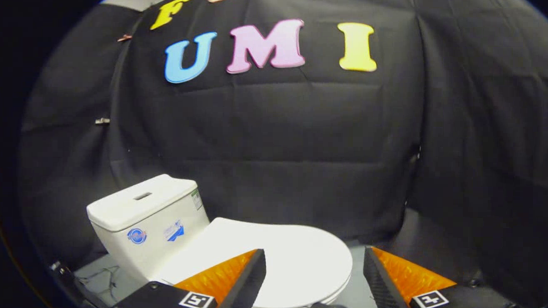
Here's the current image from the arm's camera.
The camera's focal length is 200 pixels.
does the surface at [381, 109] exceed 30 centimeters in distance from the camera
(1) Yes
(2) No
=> 1
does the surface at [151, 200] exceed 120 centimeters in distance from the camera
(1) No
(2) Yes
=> 1
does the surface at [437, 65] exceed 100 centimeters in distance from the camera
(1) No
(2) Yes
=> 1
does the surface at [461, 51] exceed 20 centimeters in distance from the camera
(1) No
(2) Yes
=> 2
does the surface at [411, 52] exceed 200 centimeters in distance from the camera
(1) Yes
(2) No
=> 2
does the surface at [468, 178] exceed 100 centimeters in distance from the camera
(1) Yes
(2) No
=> 2
